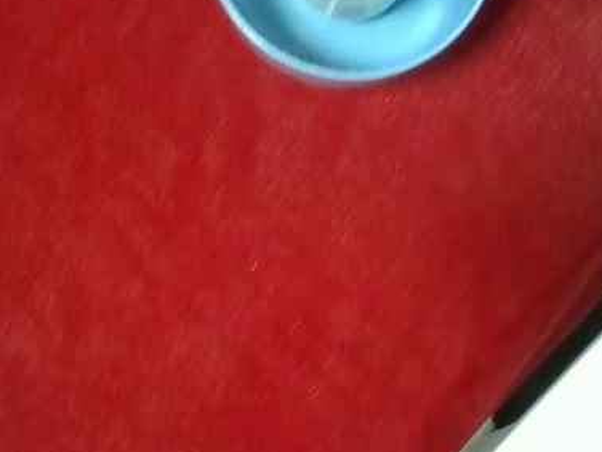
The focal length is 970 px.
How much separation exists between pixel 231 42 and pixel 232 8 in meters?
0.059

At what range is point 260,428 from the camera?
42.6cm

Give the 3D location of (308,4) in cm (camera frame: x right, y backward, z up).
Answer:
(0.3, -42.2, 9.7)

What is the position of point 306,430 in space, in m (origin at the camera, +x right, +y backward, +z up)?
(0.002, -0.427, -0.089)

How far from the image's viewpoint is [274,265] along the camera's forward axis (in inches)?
16.85

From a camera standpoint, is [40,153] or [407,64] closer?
[407,64]

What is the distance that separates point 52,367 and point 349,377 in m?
0.130

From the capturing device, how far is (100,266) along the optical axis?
425 mm

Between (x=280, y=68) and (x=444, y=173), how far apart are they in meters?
0.087

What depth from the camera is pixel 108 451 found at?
423mm

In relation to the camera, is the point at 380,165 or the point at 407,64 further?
the point at 380,165

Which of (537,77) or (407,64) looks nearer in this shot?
(407,64)

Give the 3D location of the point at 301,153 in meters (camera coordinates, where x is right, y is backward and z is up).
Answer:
(0.000, -0.430, 0.032)

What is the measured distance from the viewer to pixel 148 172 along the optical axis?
427mm

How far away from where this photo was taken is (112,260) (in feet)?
1.394

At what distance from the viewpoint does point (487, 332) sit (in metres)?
0.432

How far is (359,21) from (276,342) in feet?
0.478

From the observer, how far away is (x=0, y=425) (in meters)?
0.421

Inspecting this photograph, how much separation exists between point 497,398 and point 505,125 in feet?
0.397

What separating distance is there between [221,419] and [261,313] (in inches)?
1.93

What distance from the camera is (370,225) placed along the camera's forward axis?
43.1 centimetres
